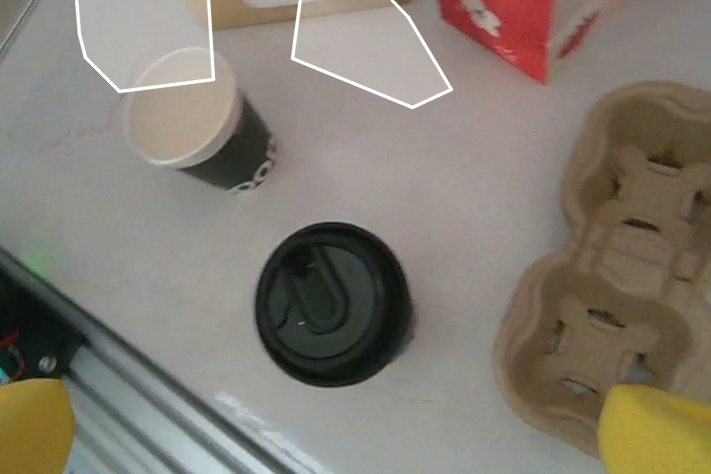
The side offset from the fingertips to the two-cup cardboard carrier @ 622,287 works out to 160 mm right.
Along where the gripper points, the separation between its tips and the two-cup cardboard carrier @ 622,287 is 178 mm.
